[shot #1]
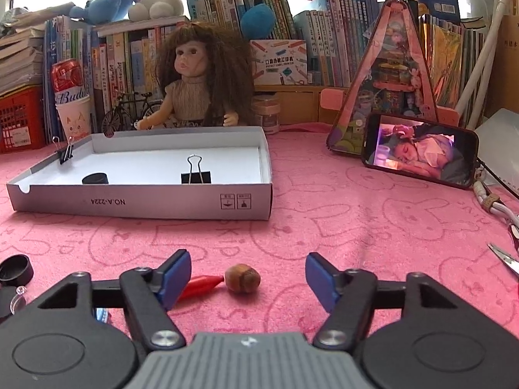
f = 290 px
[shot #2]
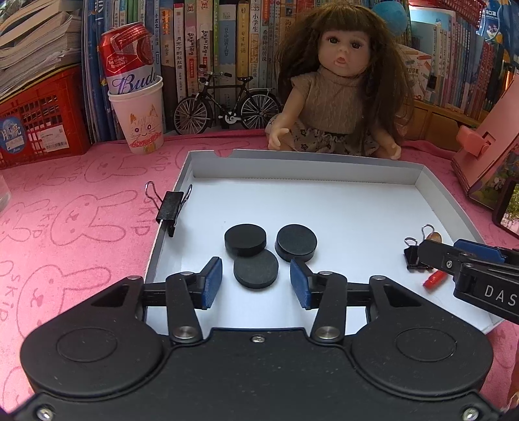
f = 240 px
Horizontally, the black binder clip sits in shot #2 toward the left.
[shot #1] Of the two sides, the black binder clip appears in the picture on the left.
